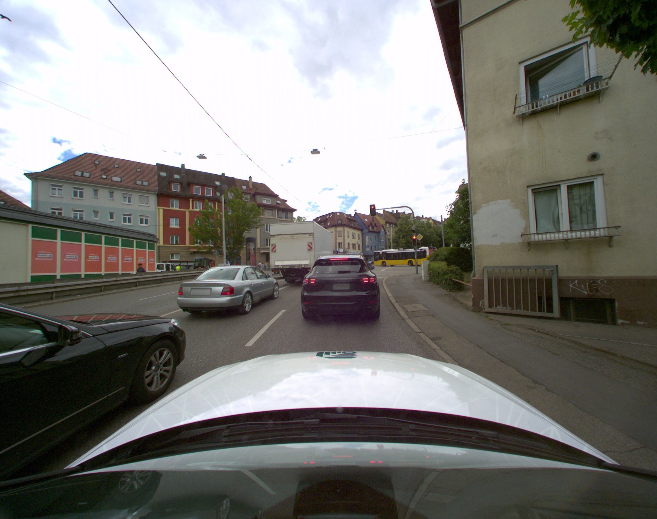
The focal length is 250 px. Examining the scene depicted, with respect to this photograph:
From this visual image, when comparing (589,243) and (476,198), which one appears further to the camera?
(476,198)

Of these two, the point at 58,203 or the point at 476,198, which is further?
the point at 58,203

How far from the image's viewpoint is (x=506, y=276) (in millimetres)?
5904

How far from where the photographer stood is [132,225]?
40.7 meters

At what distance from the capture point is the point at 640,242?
15.6ft

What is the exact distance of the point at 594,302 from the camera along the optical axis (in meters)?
5.19

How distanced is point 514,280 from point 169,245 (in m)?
50.5

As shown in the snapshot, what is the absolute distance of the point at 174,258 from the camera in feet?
145

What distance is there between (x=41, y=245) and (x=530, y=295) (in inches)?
744

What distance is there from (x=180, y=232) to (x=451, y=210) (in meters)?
45.8

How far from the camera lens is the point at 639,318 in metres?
4.70

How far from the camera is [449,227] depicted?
55.9 ft

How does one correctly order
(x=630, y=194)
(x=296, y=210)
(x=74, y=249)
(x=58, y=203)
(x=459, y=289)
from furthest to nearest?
(x=296, y=210), (x=58, y=203), (x=74, y=249), (x=459, y=289), (x=630, y=194)

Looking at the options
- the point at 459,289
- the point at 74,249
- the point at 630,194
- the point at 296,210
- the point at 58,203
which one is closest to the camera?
the point at 630,194

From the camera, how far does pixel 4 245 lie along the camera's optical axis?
396 inches

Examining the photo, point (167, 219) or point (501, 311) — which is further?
point (167, 219)

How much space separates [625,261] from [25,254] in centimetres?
2013

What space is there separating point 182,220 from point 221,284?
46.7 meters

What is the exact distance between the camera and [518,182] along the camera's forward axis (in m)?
5.86

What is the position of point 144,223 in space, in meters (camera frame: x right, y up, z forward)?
(-35.62, 6.39, 46.51)

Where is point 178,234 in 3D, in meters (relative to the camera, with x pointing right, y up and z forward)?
(-28.10, 4.17, 44.65)

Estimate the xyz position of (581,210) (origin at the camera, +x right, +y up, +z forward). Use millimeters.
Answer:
(5398, 1016, 5353)

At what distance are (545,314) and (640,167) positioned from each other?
3.30m
